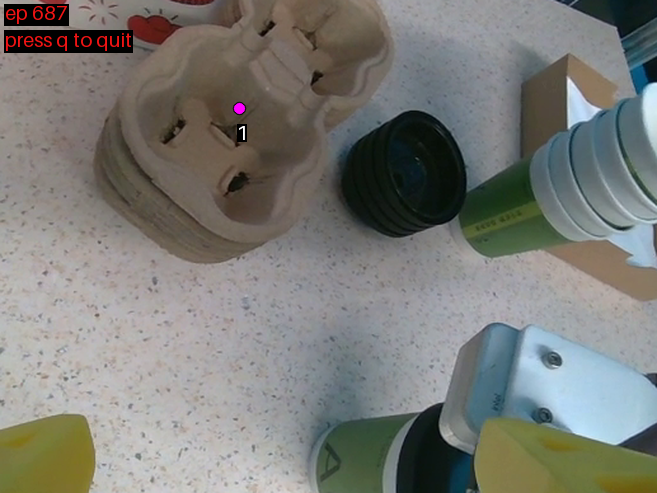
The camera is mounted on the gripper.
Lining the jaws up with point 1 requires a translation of 2.7 centimetres left and 2.1 centimetres up.
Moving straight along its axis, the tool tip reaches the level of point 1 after 22.5 centimetres.
